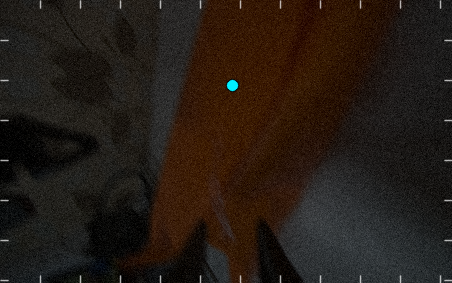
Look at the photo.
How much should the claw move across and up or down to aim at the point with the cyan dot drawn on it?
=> Needs 0.3 centimeters right and 6.7 centimeters up to point at the point with the cyan dot drawn on it.
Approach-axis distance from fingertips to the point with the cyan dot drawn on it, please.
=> 5.8 centimeters ahead.
